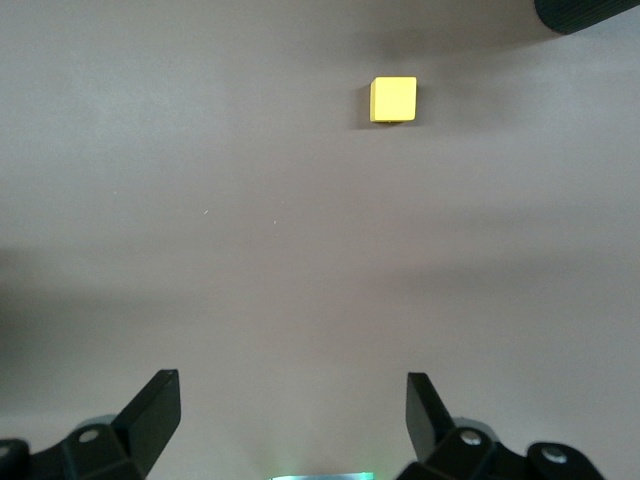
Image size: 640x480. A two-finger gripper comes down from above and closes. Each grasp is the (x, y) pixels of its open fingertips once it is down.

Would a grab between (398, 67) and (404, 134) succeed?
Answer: Yes

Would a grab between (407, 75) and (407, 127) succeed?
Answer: Yes

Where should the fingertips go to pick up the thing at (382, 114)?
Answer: [[363, 102], [418, 101]]

